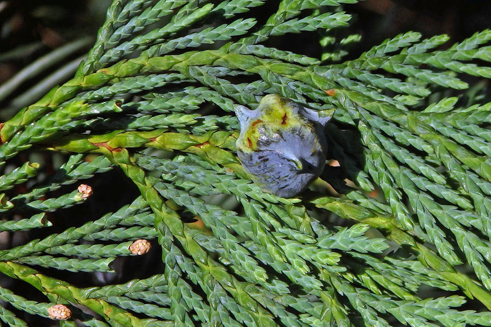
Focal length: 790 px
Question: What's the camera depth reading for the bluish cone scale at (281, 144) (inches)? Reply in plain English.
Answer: It's about 3.4 inches away.

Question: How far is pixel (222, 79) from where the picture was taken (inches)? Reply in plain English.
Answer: About 4.0 inches.

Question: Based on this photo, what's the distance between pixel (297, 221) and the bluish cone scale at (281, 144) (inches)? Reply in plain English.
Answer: About 0.5 inches apart.

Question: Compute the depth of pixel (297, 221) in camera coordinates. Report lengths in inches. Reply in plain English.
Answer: 3.8 inches or so.

